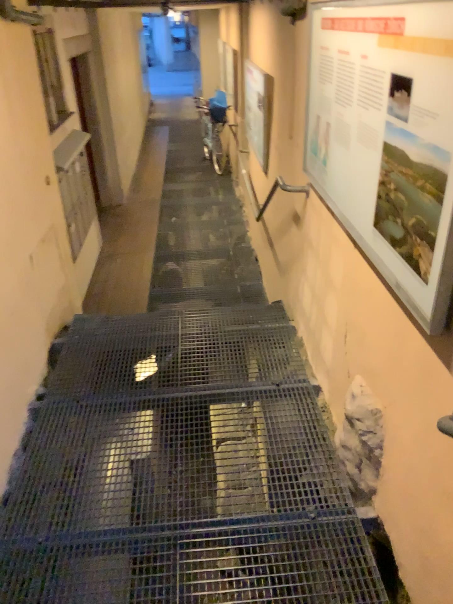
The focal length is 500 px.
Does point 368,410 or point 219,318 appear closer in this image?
point 368,410

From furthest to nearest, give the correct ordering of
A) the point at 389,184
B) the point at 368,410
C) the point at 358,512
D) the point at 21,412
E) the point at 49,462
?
the point at 21,412 > the point at 49,462 > the point at 358,512 > the point at 368,410 > the point at 389,184

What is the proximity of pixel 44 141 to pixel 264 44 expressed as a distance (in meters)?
2.22

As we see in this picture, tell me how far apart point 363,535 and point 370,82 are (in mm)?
1888

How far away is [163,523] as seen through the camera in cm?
224

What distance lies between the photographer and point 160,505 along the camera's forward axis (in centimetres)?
231

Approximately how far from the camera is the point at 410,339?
5.67 ft

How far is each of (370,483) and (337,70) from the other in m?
1.91

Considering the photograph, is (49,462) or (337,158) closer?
(337,158)

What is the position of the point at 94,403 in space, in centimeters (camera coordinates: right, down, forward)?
(-78, 64, 294)

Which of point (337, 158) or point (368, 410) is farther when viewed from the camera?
point (337, 158)

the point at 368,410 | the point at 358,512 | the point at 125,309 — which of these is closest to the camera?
the point at 368,410

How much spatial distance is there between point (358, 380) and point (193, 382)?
3.65 ft

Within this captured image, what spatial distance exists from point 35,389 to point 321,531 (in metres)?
1.87

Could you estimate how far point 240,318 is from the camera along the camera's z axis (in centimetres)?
370

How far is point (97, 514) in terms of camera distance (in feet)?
7.49

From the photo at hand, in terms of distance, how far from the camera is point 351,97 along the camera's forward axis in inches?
82.8

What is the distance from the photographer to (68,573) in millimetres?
2055

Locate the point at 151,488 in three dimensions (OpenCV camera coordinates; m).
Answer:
(-0.36, 0.93, 2.39)

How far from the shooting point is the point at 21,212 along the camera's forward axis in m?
2.93

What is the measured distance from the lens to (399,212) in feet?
5.53

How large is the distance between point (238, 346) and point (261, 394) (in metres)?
0.52

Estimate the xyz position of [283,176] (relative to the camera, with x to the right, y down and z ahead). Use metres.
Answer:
(0.50, -1.02, 4.27)
